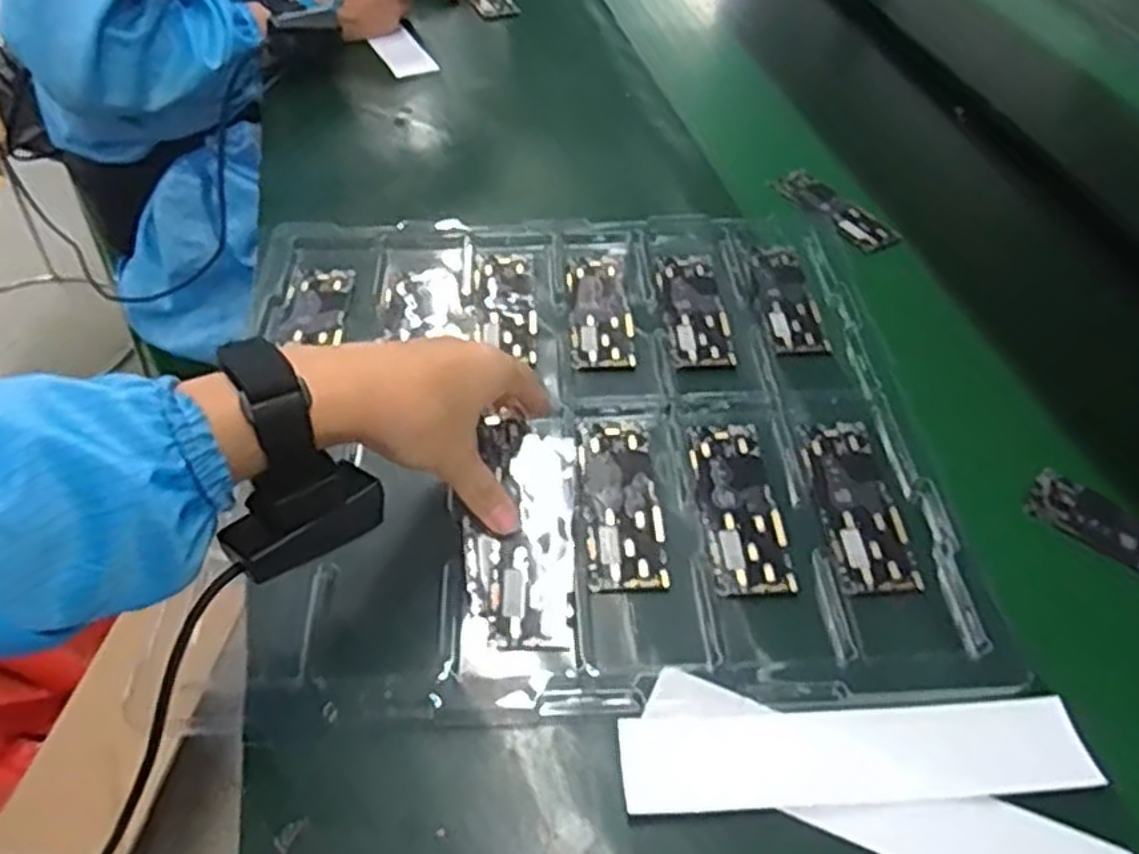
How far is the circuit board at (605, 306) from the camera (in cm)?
64.3
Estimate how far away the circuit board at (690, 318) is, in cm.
64.3
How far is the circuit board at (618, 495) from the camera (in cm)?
52.1
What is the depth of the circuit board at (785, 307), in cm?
65.2
